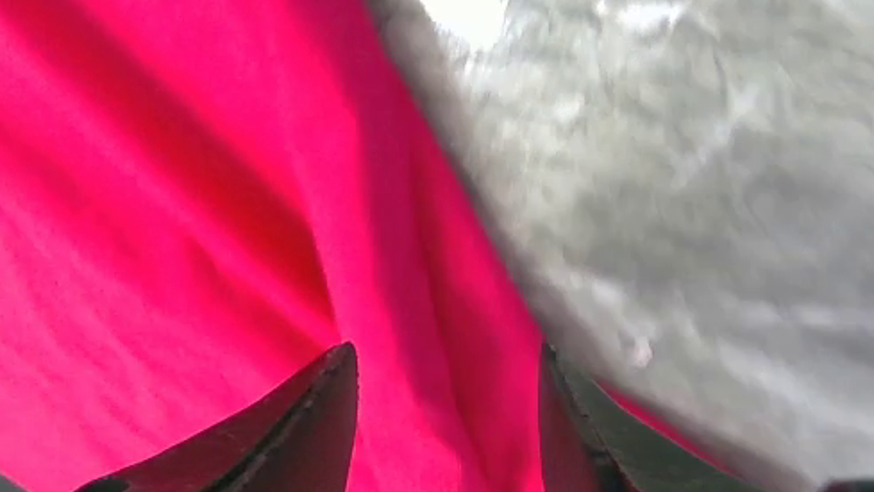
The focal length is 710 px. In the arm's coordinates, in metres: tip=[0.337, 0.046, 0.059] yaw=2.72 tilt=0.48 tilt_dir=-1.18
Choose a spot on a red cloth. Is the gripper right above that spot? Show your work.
Red cloth: at (167, 179)
Spot straight below the gripper: (504, 273)
Gap right in the picture ≈ -0.101 m
Gap up in the picture ≈ 0.013 m
Picture right, in the arm's axes = (cos(yaw), sin(yaw)) = (cos(2.72), sin(2.72)) = (-0.912, 0.409)
Picture up, in the arm's axes = (-sin(yaw), cos(yaw)) = (-0.409, -0.912)
Move = gap right × picture right + gap up × picture up = -0.101 × (-0.912, 0.409) + 0.013 × (-0.409, -0.912) = (0.087, -0.053) m
Target = tip + move = (0.337, 0.046) + (0.087, -0.053) = (0.424, -0.007) m
Distance to move = √(0.087² + (-0.053)²) = 0.102 m
Lined up (within 0.02 m)? 0.102 ≥ 0.02, so no
